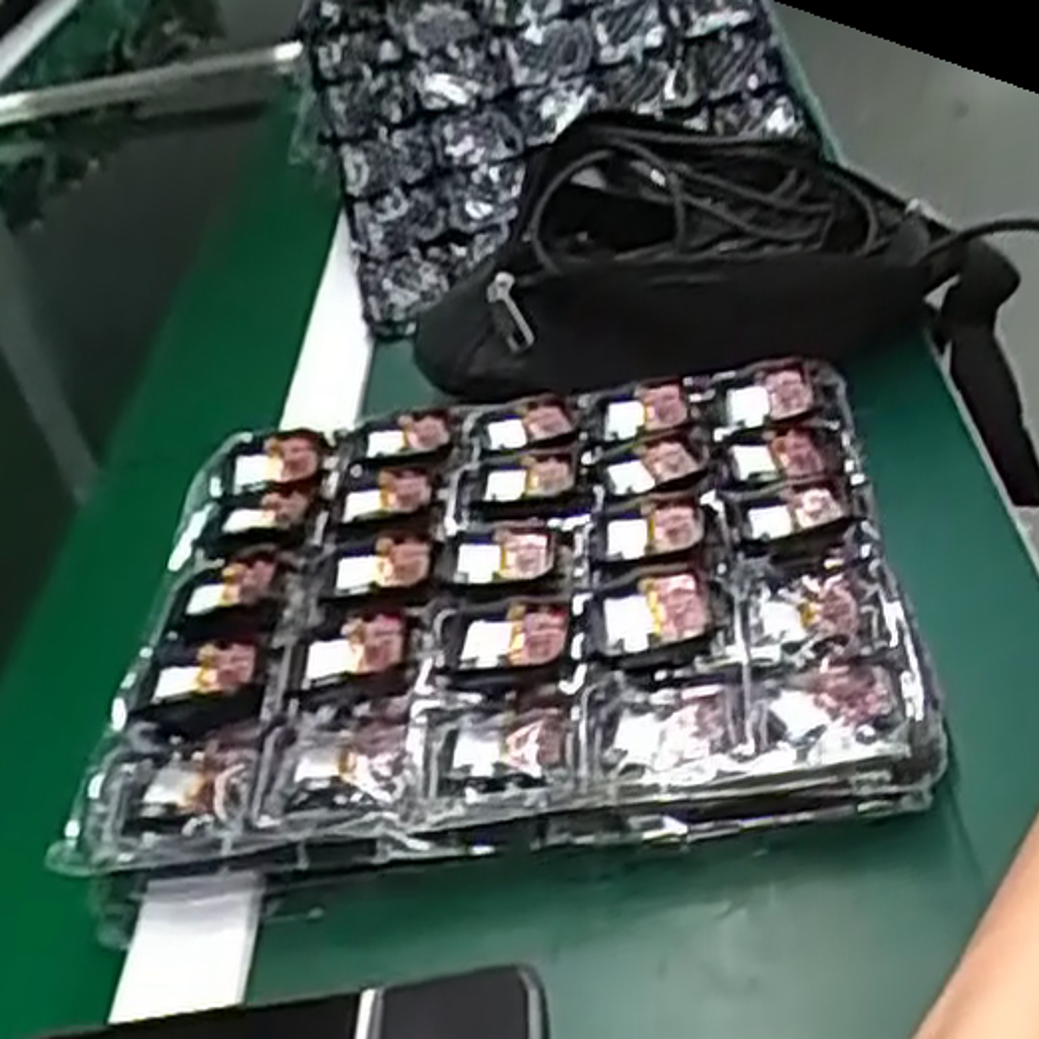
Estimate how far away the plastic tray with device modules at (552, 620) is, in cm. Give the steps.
Edge pixels: (44, 865), (944, 714)
Real size ≈ 35.8 cm
Size in pixels = √((944 − 44)² + (865 − 714)²) = 913 px
Focal length ≈ 1420 px
Depth = focal length × real size / size in pixels = 1420 × 35.8 / 913 = 55.7 cm
